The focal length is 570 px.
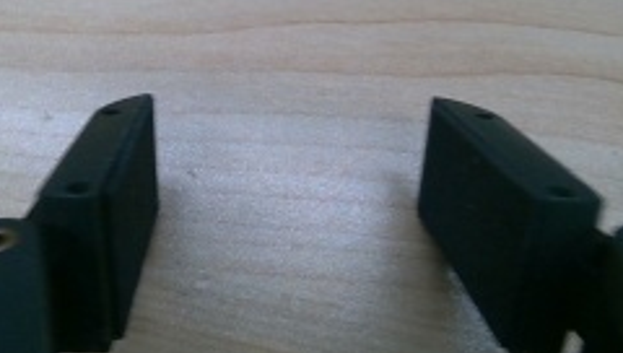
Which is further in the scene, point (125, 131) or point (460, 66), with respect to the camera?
point (460, 66)

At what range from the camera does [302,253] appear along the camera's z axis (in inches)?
4.22

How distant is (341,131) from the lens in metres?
0.12

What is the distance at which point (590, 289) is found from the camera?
73mm

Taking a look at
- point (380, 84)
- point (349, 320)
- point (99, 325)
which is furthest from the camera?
point (380, 84)

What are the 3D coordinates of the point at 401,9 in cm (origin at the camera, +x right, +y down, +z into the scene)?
(2.1, -4.0, 13.3)

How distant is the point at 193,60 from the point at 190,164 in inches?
0.99

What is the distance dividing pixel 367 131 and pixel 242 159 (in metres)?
0.03

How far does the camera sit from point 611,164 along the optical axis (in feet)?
0.40

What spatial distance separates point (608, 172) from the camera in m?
0.12

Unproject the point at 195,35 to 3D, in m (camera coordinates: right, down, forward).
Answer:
(-0.026, -0.032, 0.124)

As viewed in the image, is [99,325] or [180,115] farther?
[180,115]

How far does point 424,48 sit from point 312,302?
6.3cm

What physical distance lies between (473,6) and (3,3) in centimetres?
11.1

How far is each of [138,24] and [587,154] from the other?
0.328 ft

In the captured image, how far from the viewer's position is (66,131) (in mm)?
111

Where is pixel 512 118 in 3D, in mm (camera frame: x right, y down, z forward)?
(42, -13, 124)

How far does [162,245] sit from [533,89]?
0.281 feet

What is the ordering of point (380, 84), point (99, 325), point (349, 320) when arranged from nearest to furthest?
1. point (99, 325)
2. point (349, 320)
3. point (380, 84)

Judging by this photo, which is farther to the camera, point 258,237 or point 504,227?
point 258,237

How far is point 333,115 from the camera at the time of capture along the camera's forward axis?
120 millimetres

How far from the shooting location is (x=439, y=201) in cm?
9.3

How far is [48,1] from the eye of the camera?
0.12 metres
